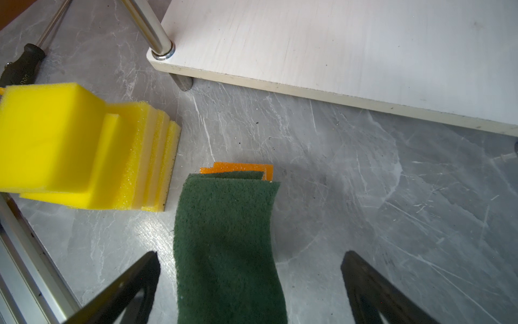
State whether the green-topped sponge at pixel (214, 244) appears left or right of the gripper. Answer in JSON.
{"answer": "left"}
How far does the TCP still need to travel forward to reach the level of the green-topped sponge at pixel (214, 244)? Report lengths in centimetres. Answer in JSON.
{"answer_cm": 1.9}
